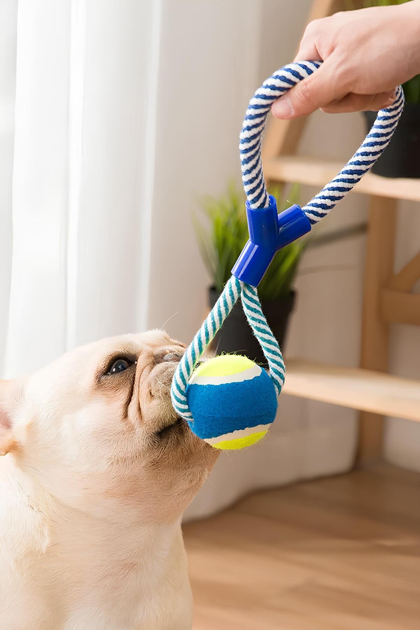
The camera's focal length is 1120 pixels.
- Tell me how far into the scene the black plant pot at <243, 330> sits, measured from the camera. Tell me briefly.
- I'd say 1.350 m.
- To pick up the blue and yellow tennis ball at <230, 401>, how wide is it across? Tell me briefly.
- Somewhere near 0.060 m.
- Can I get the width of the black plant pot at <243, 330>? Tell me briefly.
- I'd say 0.106 m.
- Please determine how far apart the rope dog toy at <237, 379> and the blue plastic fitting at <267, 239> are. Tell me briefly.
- Best guess: 0.090 m.
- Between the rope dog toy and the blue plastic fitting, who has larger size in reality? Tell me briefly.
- It'd be the rope dog toy.
